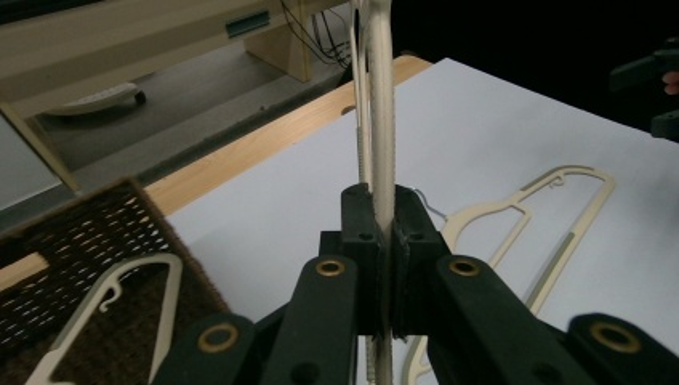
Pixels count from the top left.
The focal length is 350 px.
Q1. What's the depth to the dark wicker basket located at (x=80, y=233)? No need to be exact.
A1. I'd say 12in.

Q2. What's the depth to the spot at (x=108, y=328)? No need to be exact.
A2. I'd say 13in.

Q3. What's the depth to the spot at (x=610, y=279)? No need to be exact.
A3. I'd say 14in.

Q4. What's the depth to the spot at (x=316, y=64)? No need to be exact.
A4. I'd say 76in.

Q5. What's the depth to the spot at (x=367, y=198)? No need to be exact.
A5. I'd say 4in.

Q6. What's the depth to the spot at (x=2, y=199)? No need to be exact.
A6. I'd say 46in.

